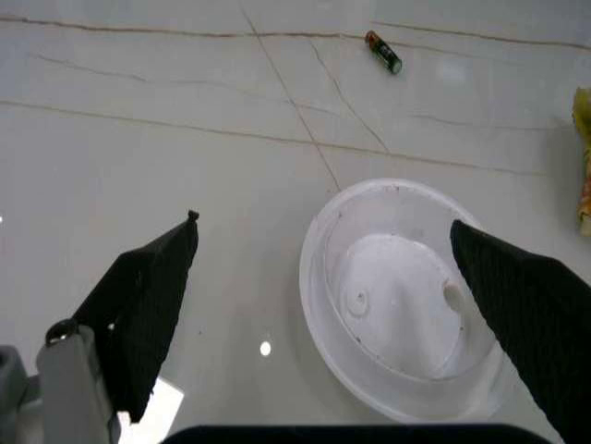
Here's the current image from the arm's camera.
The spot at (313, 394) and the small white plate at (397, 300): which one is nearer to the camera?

The spot at (313, 394)

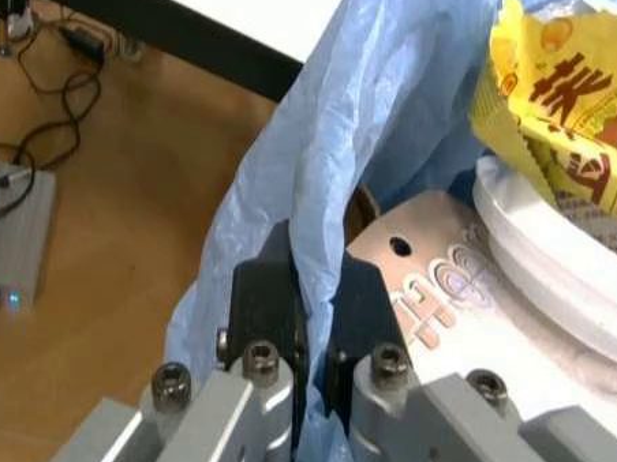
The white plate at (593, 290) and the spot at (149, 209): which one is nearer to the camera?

The white plate at (593, 290)

